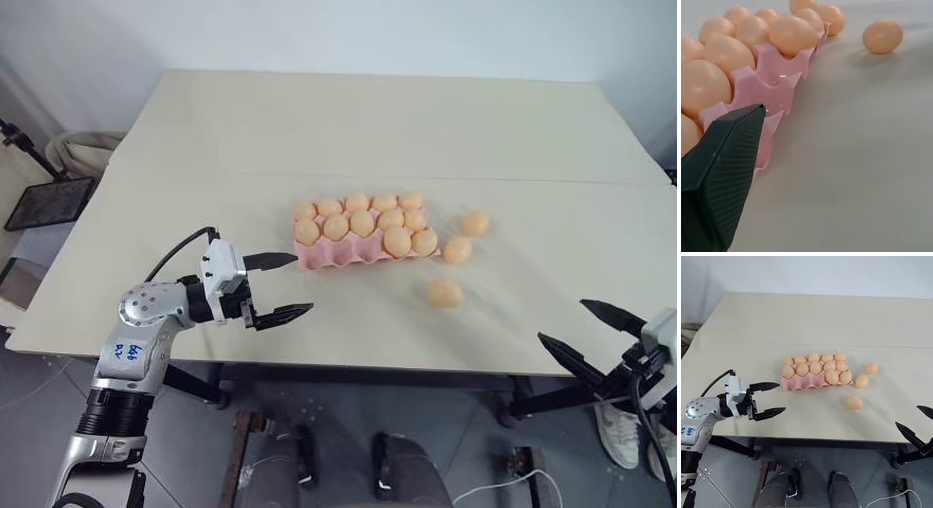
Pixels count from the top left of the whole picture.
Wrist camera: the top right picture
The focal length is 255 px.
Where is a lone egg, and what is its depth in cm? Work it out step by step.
Location: (883, 37)
Edges: (862, 36), (903, 36)
Size in the image = 903 - 862 = 41 px
Actual size ≈ 4.2 cm
Depth = focal length × actual size / size in the image = 255 × 4.2 / 41 = 26.1 cm
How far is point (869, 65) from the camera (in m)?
0.272
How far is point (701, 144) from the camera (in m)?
0.066
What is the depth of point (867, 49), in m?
0.299
